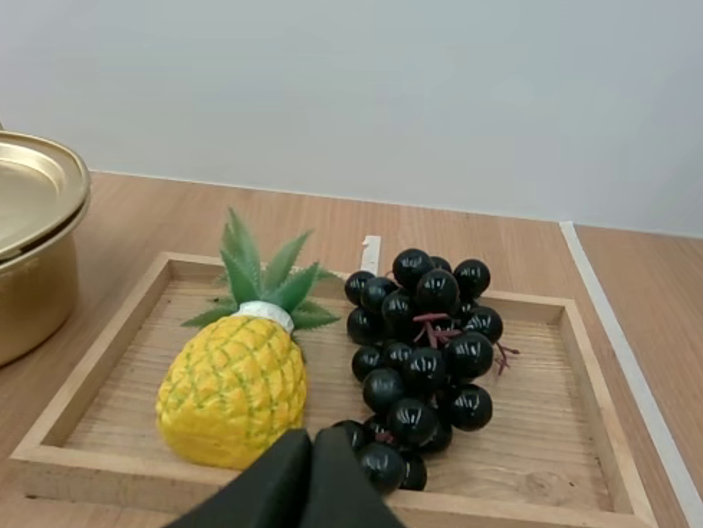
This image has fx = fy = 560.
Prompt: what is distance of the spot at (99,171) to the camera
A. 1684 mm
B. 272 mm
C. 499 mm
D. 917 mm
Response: C.

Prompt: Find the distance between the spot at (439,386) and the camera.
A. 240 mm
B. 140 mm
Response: A.

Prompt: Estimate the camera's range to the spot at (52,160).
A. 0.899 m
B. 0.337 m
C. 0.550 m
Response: B.

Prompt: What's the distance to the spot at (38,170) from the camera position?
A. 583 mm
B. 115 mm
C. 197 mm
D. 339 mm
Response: D.

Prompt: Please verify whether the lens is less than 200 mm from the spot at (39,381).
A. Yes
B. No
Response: B.

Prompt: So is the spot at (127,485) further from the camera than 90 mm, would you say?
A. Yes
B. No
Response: A.

